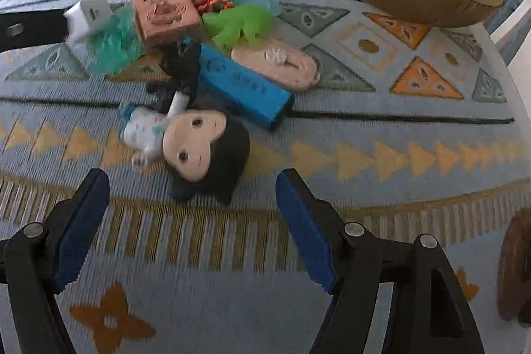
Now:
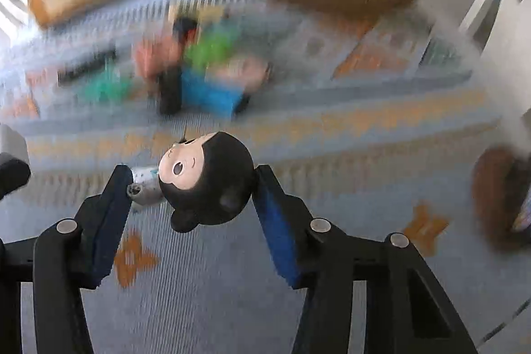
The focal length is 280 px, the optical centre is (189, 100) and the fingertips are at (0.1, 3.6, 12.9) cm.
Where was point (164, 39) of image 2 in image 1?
out of view
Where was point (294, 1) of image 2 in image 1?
out of view
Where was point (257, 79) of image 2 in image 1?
[303, 81]
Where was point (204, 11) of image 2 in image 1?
out of view
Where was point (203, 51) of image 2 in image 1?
[228, 22]
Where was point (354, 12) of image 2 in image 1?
[405, 17]
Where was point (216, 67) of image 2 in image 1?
[246, 51]
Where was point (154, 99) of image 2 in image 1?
[154, 81]
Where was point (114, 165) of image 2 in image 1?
[89, 168]
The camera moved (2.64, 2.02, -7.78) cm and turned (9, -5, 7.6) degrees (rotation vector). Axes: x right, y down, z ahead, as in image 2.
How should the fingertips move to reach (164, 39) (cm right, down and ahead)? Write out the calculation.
Same point in image 1: out of view, so can't triangulate
Depth ≈ 29.6 cm
Right of the camera ≈ -2.7 cm
Down from the camera ≈ -6.6 cm
From the fingertips = (right, down, depth) - fingertips = (-2.7, -6.6, 29.6) - (0.1, 3.6, 12.9) = (-2.8, -10.2, 16.7) cm
Would the fingertips close on that exact spot? no
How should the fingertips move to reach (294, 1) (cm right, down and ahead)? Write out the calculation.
Same point in image 1: out of view, so can't triangulate
Depth ≈ 25.5 cm
Right of the camera ≈ 10.6 cm
Down from the camera ≈ -10.0 cm
From the fingertips = (right, down, depth) - fingertips = (10.6, -10.0, 25.5) - (0.1, 3.6, 12.9) = (10.5, -13.6, 12.6) cm
Would the fingertips close on that exact spot? no
